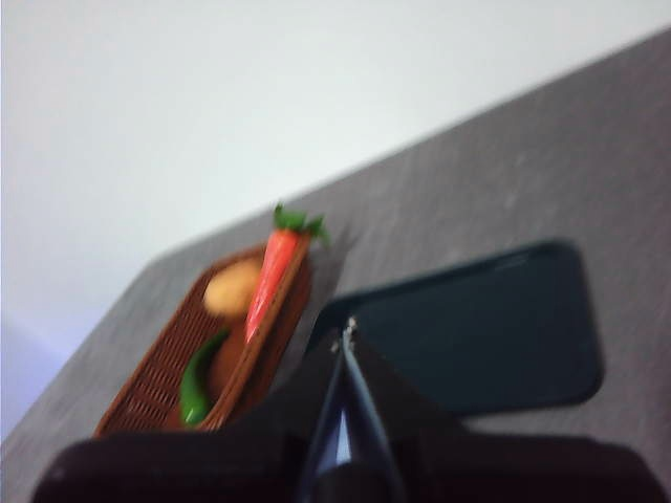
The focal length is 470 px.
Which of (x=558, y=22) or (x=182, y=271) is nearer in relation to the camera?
(x=558, y=22)

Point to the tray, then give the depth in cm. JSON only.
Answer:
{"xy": [494, 334], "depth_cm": 37.4}

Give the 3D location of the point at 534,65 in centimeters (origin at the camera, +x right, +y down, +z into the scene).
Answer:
(26.1, -25.4, 65.3)

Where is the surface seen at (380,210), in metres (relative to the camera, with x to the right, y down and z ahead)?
(0.049, -0.055, 0.645)

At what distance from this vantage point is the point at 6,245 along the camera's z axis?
112.1 cm

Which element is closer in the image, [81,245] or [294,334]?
[294,334]

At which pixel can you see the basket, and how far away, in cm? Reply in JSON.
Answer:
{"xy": [146, 397], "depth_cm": 52.6}

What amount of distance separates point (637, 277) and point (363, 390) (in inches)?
12.79

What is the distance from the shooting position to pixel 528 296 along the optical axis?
0.385 metres

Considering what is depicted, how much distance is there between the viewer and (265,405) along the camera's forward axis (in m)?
0.088

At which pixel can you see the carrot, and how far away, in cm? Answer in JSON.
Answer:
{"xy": [269, 274], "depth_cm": 53.2}

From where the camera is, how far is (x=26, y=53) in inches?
31.93

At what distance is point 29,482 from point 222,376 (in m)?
0.335

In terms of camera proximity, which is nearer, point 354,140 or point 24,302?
point 354,140

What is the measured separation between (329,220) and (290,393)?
625 millimetres

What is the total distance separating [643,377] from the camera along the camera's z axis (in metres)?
0.290

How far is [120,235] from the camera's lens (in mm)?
1038

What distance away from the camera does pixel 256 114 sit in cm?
79.3

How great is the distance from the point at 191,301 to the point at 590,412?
0.474 meters

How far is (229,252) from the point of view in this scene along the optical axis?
85.1 centimetres
